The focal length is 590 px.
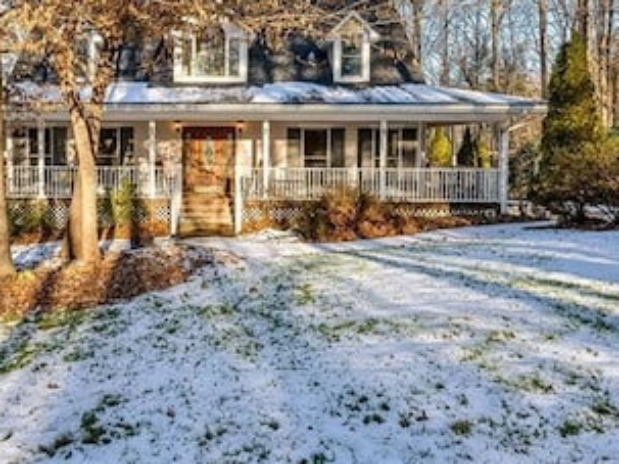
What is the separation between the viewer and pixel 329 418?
393 centimetres

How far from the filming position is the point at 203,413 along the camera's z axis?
3964mm

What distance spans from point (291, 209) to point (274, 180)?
2.56 ft

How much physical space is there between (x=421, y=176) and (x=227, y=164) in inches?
194

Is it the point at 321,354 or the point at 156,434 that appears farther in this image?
the point at 321,354

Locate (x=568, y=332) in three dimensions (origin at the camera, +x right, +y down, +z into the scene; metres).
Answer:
(2.10, 0.78, 5.54)

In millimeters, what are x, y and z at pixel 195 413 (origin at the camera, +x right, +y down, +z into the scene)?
(-771, 1168, 3963)

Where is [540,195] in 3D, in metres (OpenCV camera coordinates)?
(4.39, -0.81, 12.48)

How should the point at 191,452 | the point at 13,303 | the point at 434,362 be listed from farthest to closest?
the point at 13,303 → the point at 434,362 → the point at 191,452

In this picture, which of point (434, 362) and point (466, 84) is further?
point (466, 84)

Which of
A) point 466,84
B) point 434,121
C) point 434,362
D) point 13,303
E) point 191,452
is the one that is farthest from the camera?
point 466,84

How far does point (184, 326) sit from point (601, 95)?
21749mm

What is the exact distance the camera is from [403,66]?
55.5 feet

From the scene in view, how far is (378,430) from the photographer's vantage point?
3.79 m

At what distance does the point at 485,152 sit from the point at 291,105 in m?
9.96

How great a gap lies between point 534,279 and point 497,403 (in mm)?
3773

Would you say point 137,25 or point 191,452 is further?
point 137,25

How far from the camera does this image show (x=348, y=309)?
6.34m

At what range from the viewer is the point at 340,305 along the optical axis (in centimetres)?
651

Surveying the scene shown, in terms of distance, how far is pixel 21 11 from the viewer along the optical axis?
522 centimetres

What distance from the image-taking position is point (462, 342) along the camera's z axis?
5243 mm

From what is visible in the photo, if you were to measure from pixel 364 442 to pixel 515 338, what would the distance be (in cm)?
222

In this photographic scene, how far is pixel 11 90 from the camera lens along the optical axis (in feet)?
27.0
